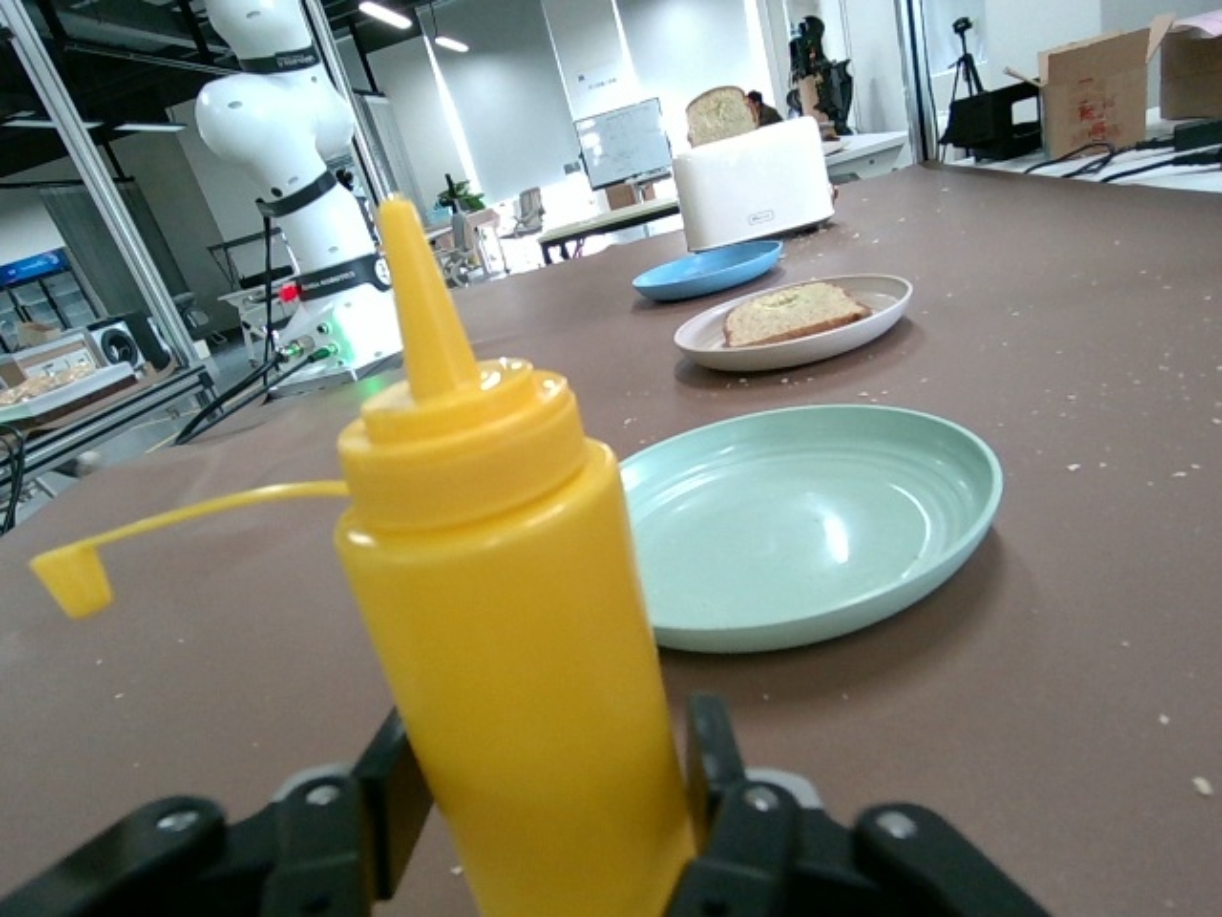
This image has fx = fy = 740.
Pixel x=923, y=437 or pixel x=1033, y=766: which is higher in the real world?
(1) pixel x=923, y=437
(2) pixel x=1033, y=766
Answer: (1) pixel x=923, y=437
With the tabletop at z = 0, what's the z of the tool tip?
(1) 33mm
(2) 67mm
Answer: (2) 67mm
